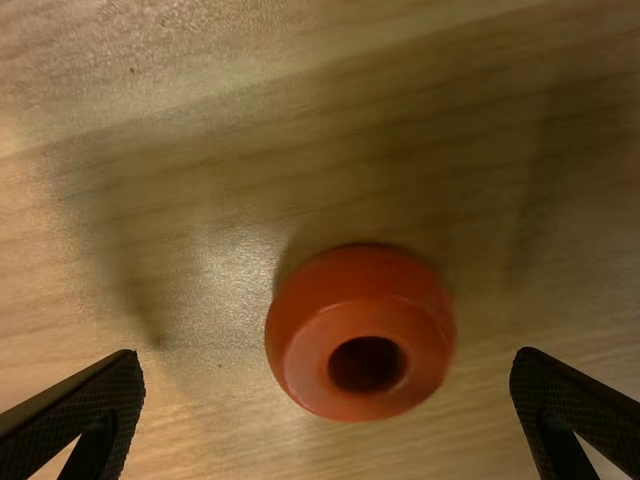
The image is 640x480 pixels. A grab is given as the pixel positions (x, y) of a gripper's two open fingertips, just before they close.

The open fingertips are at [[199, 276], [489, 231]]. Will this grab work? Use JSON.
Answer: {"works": false, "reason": "slips"}

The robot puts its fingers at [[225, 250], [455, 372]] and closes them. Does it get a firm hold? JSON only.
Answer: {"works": true}

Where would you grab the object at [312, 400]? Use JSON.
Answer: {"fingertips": [[224, 339], [487, 295]]}

